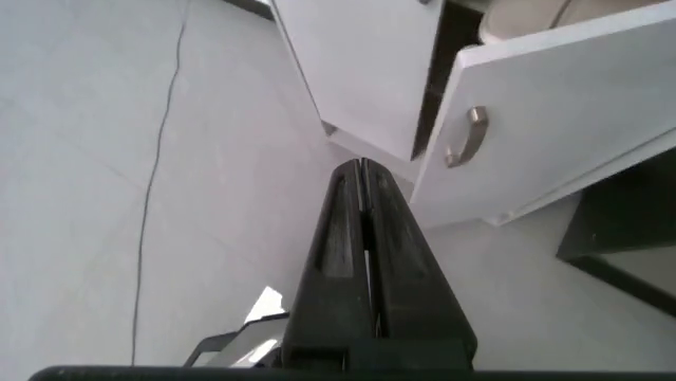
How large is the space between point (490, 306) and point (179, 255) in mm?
1005

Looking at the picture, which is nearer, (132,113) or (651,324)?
(651,324)

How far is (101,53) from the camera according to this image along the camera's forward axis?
1.402 m

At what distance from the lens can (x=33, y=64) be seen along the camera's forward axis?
4.760 feet

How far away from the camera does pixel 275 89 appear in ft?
4.058

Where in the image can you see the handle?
(463, 139)

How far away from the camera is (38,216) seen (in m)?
1.307

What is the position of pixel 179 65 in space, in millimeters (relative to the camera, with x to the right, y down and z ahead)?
(-605, -476, 1328)

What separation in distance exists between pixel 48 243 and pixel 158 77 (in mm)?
740

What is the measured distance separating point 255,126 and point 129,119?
1.690ft

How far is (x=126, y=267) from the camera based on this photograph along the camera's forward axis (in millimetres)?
1215

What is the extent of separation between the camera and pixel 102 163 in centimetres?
130.7

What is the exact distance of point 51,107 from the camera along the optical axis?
4.568ft

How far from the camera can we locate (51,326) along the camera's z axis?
3.983 feet

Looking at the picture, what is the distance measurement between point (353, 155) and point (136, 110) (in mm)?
860

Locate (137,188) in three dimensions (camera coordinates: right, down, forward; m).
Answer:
(-0.727, -0.003, 1.266)

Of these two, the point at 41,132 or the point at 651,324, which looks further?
the point at 41,132
